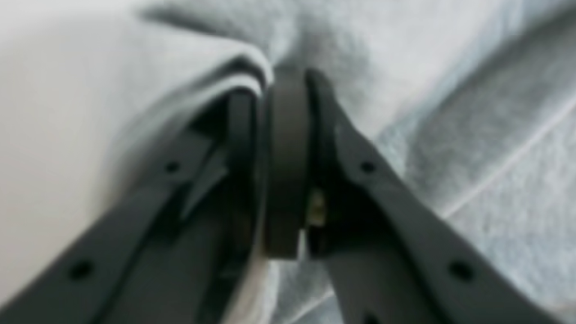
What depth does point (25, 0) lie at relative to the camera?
143mm

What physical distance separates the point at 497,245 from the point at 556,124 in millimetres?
60

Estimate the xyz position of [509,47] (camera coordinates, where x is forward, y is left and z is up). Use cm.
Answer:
(16.3, -8.1, 4.2)

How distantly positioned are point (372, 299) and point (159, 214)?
0.041 m

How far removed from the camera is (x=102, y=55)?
0.500 ft

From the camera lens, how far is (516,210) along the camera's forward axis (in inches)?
8.14

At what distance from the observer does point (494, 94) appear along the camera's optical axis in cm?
16.1

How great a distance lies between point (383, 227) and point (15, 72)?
0.459 ft

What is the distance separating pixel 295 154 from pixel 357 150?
13 mm

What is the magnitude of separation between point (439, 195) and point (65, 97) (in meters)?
0.138

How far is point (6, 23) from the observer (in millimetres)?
144

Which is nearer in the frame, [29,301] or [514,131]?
[29,301]

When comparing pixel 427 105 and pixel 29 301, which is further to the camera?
pixel 427 105

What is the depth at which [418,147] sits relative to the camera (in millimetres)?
163

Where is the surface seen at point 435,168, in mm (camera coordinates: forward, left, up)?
(161, -53, -2)

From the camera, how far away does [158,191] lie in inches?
3.13

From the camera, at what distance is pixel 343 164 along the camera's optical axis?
88 millimetres

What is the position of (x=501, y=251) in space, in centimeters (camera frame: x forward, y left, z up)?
(21.1, -9.8, -4.1)

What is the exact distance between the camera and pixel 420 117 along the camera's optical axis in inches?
6.35

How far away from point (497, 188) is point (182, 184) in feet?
0.540
